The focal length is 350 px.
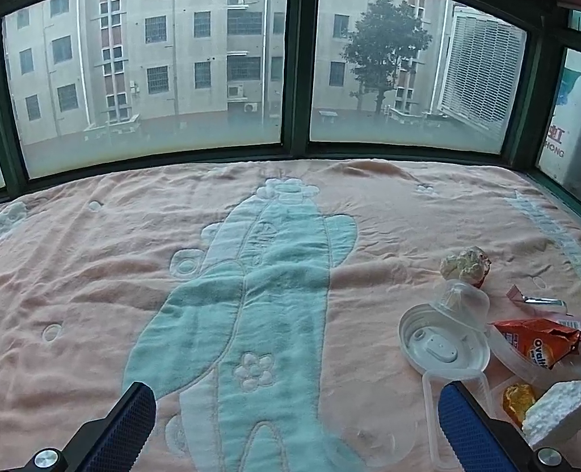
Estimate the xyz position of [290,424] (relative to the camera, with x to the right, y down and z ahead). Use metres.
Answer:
(0.000, 0.142, 0.238)

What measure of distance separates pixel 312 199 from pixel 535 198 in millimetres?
532

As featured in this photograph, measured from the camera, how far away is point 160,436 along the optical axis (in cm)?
22.0

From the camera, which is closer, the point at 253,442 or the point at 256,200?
the point at 253,442

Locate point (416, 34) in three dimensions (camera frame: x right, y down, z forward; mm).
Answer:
(262, -443, 625)

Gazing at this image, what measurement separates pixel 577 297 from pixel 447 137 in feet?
1.745

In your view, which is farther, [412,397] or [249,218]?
[249,218]

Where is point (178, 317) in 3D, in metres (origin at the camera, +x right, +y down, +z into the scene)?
(-0.112, 0.079, 0.328)

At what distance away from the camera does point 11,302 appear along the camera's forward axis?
32.4cm

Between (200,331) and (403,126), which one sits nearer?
(200,331)

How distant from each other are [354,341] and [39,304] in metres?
0.357

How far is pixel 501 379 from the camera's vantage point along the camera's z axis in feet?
0.887

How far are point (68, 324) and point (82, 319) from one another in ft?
0.059

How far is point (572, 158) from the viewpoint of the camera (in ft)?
2.729

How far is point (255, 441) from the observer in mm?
225

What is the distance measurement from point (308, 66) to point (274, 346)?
528mm

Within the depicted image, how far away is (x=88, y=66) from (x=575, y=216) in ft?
3.516

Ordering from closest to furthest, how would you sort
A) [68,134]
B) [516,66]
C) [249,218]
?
[249,218], [68,134], [516,66]

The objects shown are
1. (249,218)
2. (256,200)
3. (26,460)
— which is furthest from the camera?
(256,200)

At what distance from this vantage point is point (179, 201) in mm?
530

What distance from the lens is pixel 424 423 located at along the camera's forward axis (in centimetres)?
23.5

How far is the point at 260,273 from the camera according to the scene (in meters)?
0.383

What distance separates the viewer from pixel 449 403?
0.097 m
